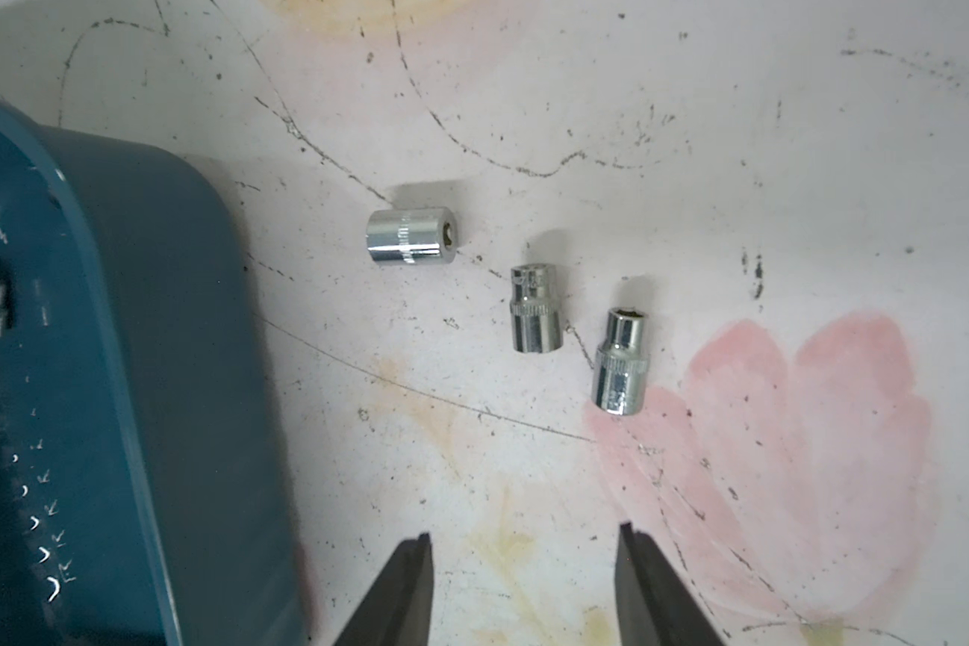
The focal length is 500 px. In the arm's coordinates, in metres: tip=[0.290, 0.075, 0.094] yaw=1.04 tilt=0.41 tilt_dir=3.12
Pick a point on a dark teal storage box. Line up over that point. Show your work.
Dark teal storage box: pixel (55, 576)
Spot straight below the gripper: (570, 407)
Gap right in the image ≈ -0.244 m
Gap up in the image ≈ -0.097 m
Image right, in the arm's axes = (cos(yaw), sin(yaw)) = (cos(1.04), sin(1.04)) = (0.506, 0.862)
Image up, in the arm's axes = (-sin(yaw), cos(yaw)) = (-0.862, 0.506)
Move = gap right * image right + gap up * image up = -0.244 * (0.506, 0.862) + (-0.097) * (-0.862, 0.506) = (-0.040, -0.259) m
Goal = tip + move = (0.290, 0.075) + (-0.040, -0.259) = (0.250, -0.184) m
Distance to move = sqrt((-0.040)^2 + (-0.259)^2) = 0.262 m
Lined up to begin with (within 0.02 m)? 0.262 >= 0.02, so no
